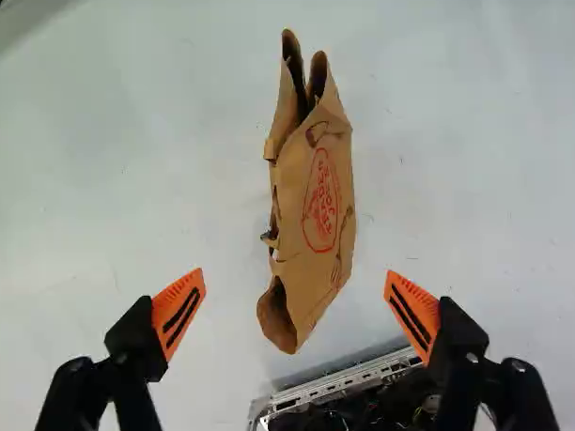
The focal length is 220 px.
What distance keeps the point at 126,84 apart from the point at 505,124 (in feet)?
3.021

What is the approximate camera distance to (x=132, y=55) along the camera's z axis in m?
0.560

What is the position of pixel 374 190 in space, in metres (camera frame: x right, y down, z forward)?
(0.222, -0.063, 0.567)

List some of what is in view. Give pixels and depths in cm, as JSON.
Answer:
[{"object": "bag", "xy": [315, 200], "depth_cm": 36.5}]

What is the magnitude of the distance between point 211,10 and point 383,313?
2.849ft

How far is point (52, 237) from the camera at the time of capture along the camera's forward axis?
0.657 m

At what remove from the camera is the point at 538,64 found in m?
0.498

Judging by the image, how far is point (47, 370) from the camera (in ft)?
2.454

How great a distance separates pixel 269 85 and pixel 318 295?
19.08 inches

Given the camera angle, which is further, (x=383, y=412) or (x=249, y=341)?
(x=249, y=341)

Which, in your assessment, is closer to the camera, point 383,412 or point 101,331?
point 383,412

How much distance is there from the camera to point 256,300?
2.102 ft

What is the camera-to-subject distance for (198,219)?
0.615 meters

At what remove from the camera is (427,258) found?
1.911ft

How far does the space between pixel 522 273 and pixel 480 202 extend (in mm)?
244

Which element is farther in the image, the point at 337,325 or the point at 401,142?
the point at 337,325

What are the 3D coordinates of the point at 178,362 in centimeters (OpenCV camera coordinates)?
(-34.2, 46.8, 69.6)

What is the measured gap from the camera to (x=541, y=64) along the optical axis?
1.632ft
